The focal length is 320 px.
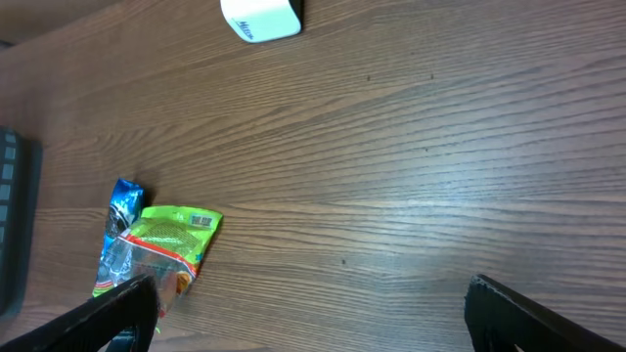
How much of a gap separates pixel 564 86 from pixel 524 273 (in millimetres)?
167

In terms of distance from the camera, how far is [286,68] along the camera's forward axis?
401 mm

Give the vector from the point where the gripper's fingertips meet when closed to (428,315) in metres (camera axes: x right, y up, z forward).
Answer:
(0.111, -0.097, 0.200)

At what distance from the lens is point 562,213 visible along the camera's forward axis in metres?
0.264

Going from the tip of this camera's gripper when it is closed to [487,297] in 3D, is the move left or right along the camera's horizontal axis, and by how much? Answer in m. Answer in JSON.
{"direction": "right", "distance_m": 0.047}

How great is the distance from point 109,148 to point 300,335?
0.434m

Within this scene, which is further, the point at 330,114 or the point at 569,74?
the point at 330,114

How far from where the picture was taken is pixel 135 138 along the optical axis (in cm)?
50.2

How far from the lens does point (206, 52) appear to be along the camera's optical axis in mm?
464

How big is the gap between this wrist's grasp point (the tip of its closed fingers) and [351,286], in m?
0.251

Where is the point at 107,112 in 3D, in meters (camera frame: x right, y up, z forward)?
(-0.350, 0.106, 0.543)

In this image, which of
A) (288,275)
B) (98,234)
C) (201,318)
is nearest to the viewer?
(288,275)

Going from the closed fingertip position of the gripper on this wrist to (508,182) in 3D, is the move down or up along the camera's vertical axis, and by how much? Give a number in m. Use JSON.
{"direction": "up", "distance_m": 0.028}

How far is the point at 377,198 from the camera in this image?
33.1 cm

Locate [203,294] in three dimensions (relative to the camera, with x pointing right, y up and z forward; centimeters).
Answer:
(-13.6, -15.4, 40.4)

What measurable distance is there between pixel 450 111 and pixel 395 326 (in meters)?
0.216

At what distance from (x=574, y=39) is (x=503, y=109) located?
81 mm

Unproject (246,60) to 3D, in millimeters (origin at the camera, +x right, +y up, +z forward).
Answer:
(-86, 155, 430)

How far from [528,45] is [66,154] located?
2.350ft

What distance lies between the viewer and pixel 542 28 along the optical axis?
290 mm

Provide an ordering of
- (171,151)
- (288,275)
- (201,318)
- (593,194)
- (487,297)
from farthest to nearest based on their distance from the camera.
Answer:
(171,151) > (201,318) > (288,275) > (593,194) > (487,297)

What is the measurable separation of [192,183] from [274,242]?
0.504 ft

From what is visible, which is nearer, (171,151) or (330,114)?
(330,114)

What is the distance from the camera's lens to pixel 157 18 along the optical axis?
52.4 centimetres

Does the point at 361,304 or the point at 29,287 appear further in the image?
the point at 29,287

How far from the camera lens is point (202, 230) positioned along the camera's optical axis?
0.402 m

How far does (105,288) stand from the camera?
389 millimetres
